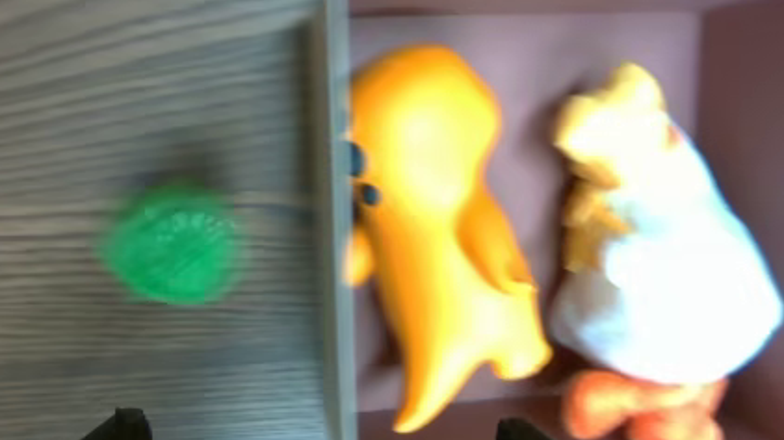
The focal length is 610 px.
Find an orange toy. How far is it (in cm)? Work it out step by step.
Position in the image: (431, 234)
Edge pixels: (393, 52), (464, 383)
Apparent size = sqrt((464 - 393)^2 + (383 - 52)^2) = 339 px
Physical size ≈ 13.2 cm
Depth = focal length * physical size / apparent size = 610 * 13.2 / 339 = 23.8 cm
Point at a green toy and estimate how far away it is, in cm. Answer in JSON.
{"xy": [168, 247], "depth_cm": 22.2}
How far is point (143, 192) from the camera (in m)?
0.271
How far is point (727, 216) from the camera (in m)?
0.243
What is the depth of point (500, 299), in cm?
23.0
